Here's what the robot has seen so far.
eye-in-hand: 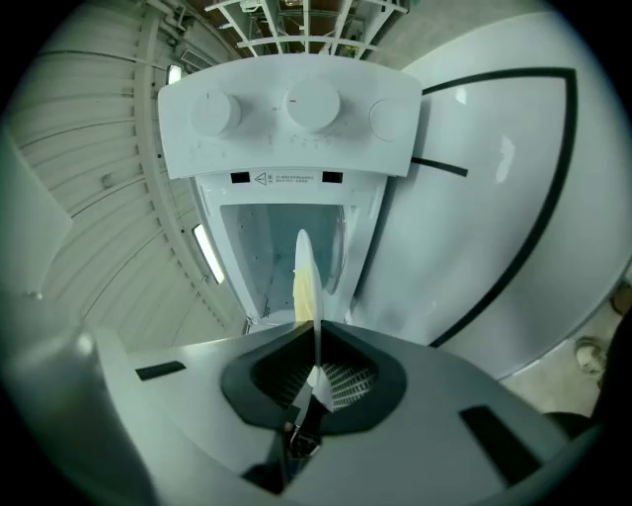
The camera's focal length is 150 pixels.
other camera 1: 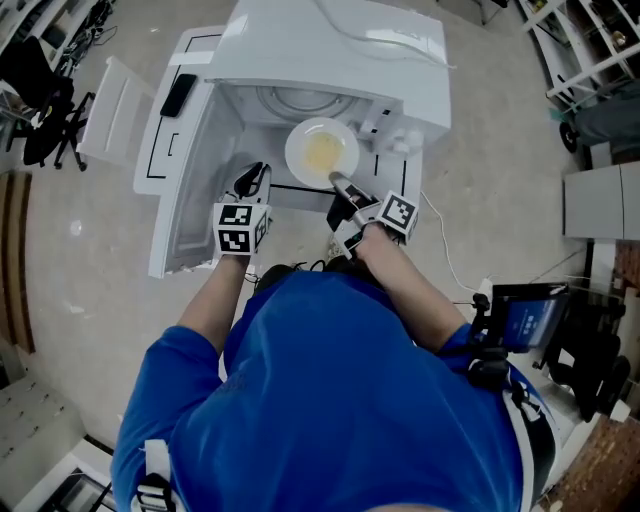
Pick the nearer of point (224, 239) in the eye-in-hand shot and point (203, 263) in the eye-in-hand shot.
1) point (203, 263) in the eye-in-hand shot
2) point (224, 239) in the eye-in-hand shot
2) point (224, 239) in the eye-in-hand shot
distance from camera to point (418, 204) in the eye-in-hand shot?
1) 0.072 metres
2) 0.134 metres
2) 0.134 metres
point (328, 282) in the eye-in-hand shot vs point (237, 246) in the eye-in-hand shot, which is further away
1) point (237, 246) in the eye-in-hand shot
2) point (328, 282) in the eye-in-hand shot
2) point (328, 282) in the eye-in-hand shot
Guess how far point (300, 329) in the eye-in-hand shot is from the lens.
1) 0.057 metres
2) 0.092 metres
2) 0.092 metres
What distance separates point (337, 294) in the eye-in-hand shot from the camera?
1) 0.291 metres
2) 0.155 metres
1) 0.291 metres
